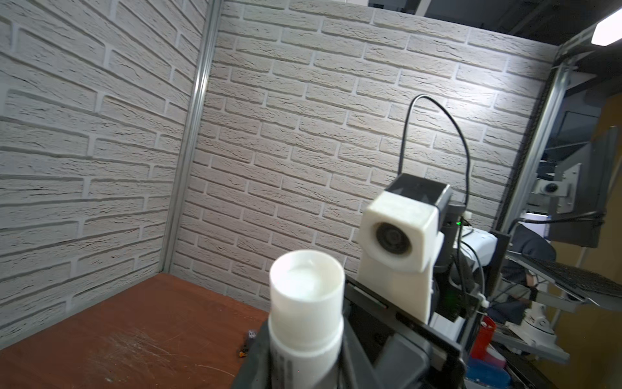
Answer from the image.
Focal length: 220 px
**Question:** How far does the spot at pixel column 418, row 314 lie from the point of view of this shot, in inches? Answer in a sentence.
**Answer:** From the viewpoint of this photo, the spot at pixel column 418, row 314 is 5.6 inches away.

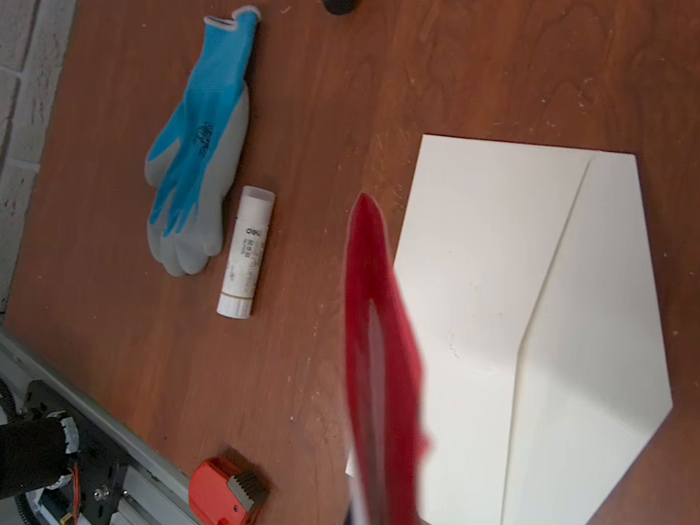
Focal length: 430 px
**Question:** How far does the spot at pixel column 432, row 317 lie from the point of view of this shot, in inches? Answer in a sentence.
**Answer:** From the viewpoint of this photo, the spot at pixel column 432, row 317 is 10.7 inches away.

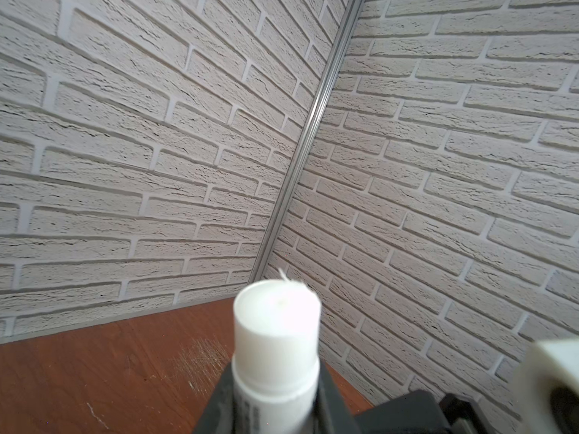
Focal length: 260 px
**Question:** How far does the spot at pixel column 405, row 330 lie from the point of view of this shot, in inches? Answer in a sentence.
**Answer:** From the viewpoint of this photo, the spot at pixel column 405, row 330 is 24.6 inches away.

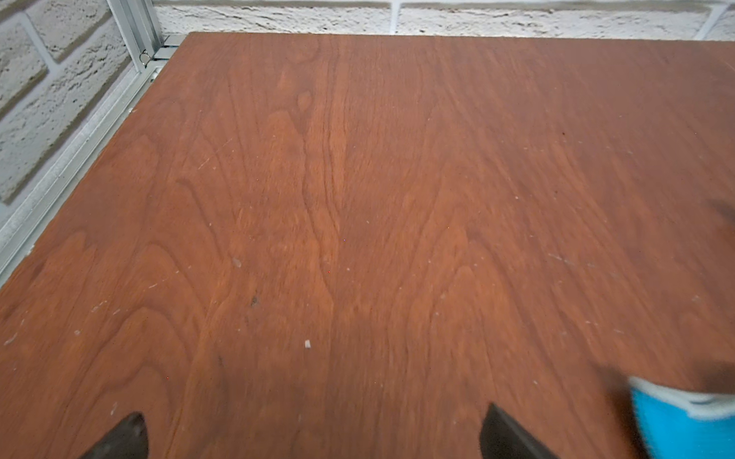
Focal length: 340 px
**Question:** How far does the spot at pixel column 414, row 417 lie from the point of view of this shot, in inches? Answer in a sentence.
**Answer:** From the viewpoint of this photo, the spot at pixel column 414, row 417 is 5.9 inches away.

